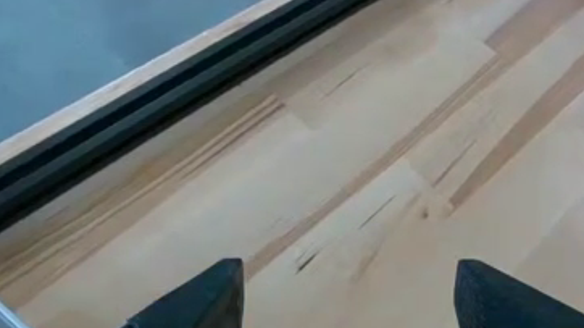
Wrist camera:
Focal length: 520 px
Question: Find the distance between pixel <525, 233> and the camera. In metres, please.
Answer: Seen from the camera, pixel <525, 233> lies at a depth of 0.290 m.

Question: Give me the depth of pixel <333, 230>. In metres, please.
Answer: Seen from the camera, pixel <333, 230> lies at a depth of 0.278 m.

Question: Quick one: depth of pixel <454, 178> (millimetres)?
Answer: Measured from the camera, pixel <454, 178> is 304 mm away.

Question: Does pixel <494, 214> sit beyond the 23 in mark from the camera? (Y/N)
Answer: N

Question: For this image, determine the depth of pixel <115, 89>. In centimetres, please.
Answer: The range from the camera to pixel <115, 89> is 29.8 cm.

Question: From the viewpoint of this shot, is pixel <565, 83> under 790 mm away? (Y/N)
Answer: Y

